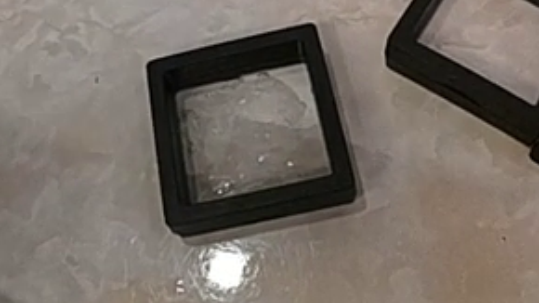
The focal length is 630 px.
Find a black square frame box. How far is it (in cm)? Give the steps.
Pixel: (290, 45)
Edge pixels: (157, 152), (336, 111)
Size in pixels = √((336 - 157)² + (152 - 111)²) = 184 px
True size ≈ 6.9 cm
Distance = focal length · true size / size in pixels = 630 · 6.9 / 184 = 23.6 cm
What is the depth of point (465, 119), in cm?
23.7
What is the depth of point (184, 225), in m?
0.232
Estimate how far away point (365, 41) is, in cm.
25.6
